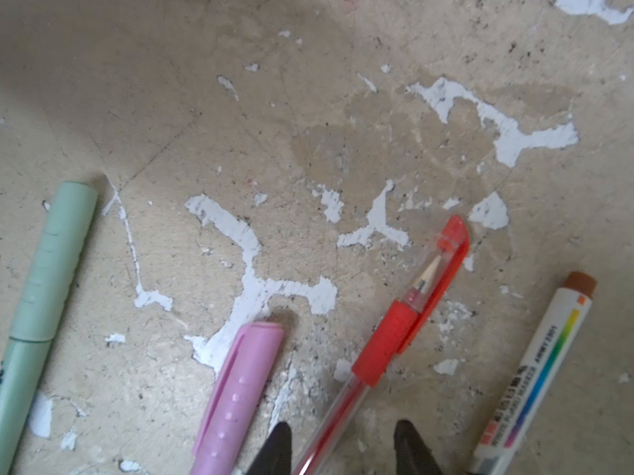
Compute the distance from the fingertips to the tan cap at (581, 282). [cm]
From the fingertips, the distance to the tan cap at (581, 282) comes to 9.8 centimeters.

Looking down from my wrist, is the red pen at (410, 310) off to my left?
No

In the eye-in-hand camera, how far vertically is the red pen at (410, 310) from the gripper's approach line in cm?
The vertical component of the red pen at (410, 310)'s offset from the gripper axis, in the wrist image, is 2.4 centimeters up.

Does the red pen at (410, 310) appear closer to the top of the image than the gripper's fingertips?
Yes.

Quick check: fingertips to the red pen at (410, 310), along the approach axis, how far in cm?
Along the gripper's pointing direction, the red pen at (410, 310) lies ahead of the fingertips by 3.1 centimeters.

